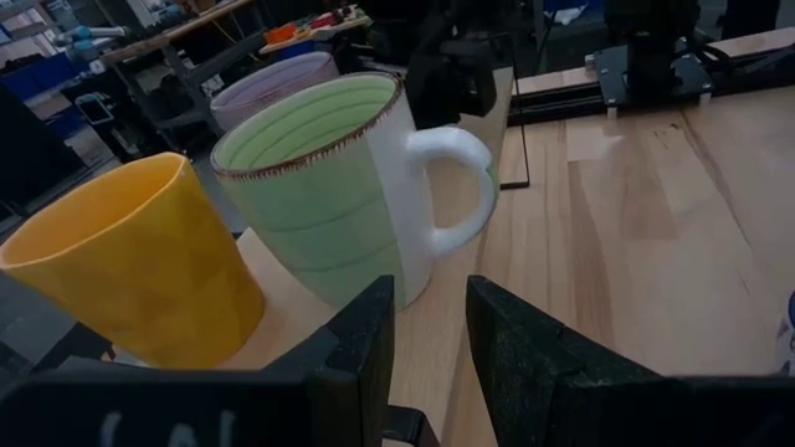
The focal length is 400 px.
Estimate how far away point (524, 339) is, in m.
0.069
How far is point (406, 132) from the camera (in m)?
0.160
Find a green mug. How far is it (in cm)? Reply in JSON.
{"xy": [329, 186], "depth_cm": 14.6}
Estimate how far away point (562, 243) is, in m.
0.406
